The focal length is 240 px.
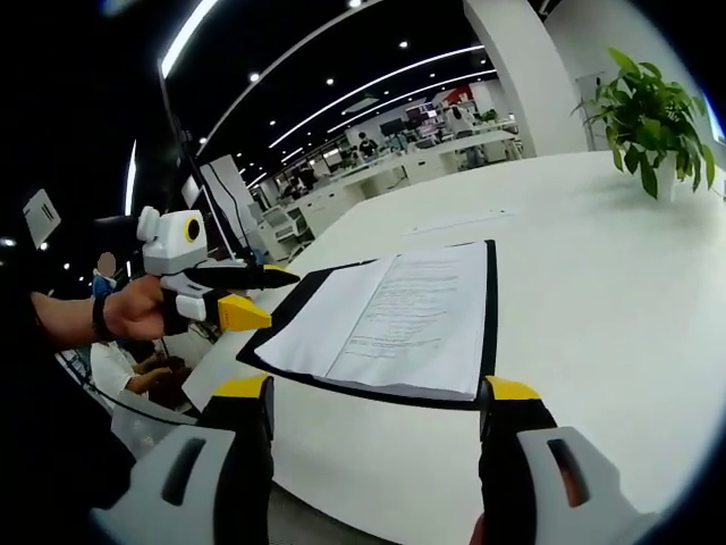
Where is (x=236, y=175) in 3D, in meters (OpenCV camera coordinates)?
(-2.818, -2.146, 4.099)

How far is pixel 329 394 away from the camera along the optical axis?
0.905ft

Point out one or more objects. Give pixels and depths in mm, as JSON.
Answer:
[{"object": "pages", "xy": [397, 312], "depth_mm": 344}]

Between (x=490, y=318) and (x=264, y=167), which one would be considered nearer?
(x=490, y=318)

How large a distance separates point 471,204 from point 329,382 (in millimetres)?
562

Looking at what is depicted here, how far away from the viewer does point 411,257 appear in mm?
468

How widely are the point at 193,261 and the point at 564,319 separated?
42.9cm

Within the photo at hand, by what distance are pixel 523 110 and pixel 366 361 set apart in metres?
2.81

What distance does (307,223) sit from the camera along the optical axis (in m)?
3.07

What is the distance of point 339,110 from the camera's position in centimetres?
498.7

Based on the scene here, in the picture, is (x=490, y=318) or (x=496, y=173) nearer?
(x=490, y=318)

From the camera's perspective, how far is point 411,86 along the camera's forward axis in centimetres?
490.0

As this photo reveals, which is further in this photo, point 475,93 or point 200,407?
point 475,93

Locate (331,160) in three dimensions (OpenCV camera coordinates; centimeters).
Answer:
(-101.4, -298.2, 551.3)

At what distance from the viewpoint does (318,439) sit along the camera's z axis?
0.729ft

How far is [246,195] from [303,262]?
445.0cm

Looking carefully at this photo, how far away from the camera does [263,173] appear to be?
504.4 cm

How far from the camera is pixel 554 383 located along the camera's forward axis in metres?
0.16
